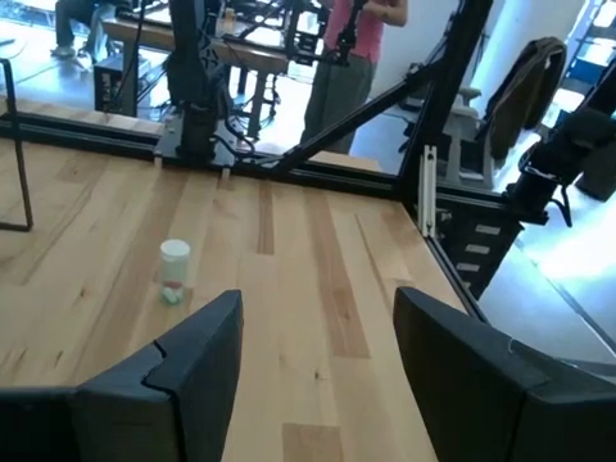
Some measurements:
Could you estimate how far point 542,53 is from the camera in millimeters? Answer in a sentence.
The distance from the camera to point 542,53 comes out to 2098 millimeters.

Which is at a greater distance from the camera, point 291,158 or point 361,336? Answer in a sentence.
Ranking point 291,158 and point 361,336 by depth, the farther comes out as point 291,158.

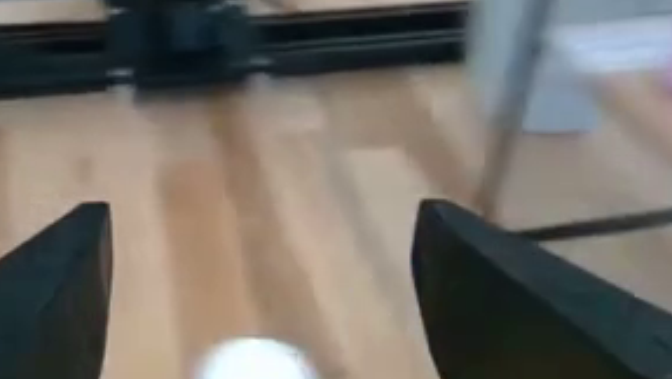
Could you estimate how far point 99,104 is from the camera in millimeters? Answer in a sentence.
The distance from the camera to point 99,104 comes out to 555 millimeters.

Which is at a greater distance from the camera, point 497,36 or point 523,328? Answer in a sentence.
Ranking point 497,36 and point 523,328 by depth, the farther comes out as point 497,36.

